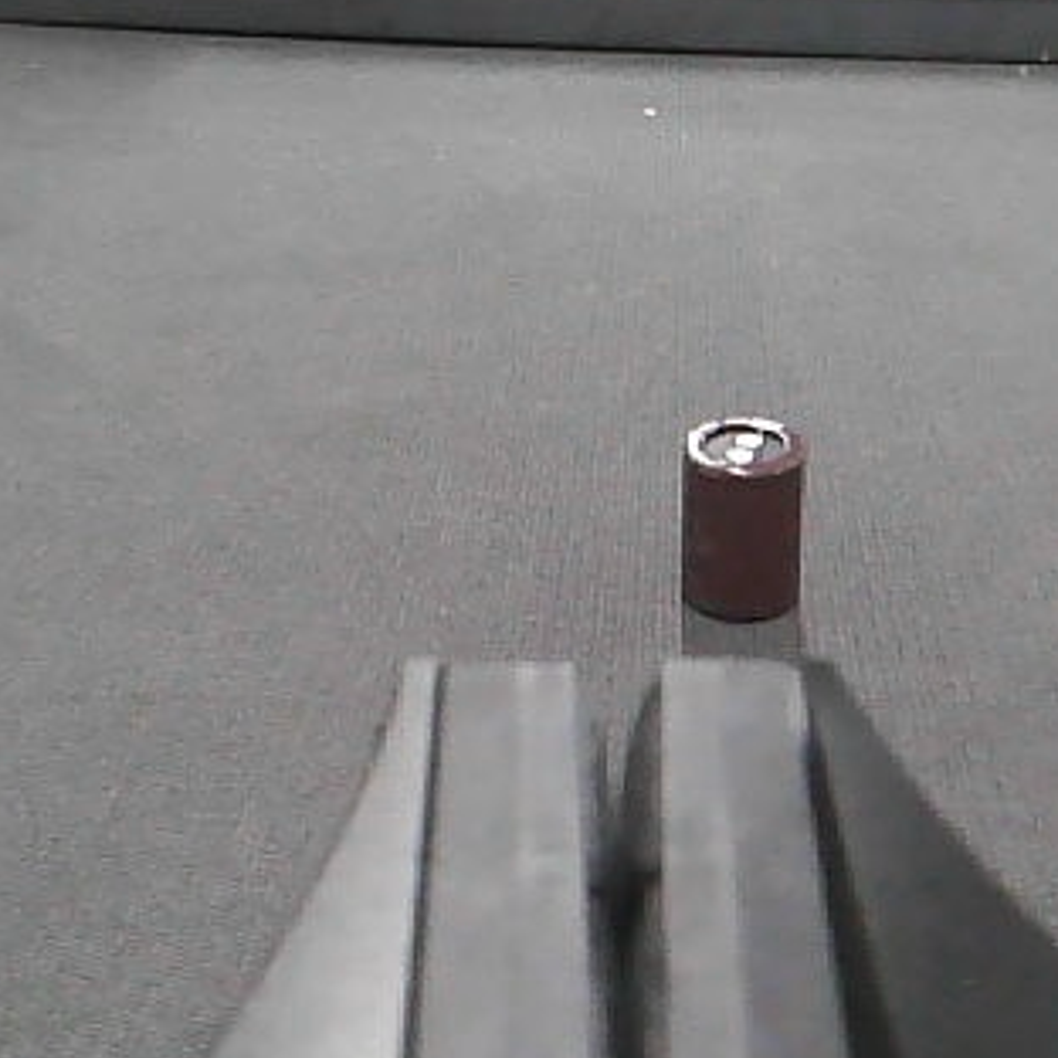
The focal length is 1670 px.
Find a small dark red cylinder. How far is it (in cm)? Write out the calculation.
Location: (744, 517)
Opposite edges: (744, 418), (744, 622)
Size in pixels = 622 - 418 = 204 px
Physical size: about 4.9 cm
Depth = focal length * physical size / size in pixels = 1670 * 4.9 / 204 = 40.1 cm
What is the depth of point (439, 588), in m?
0.413
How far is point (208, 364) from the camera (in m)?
0.529
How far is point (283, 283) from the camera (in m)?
0.591
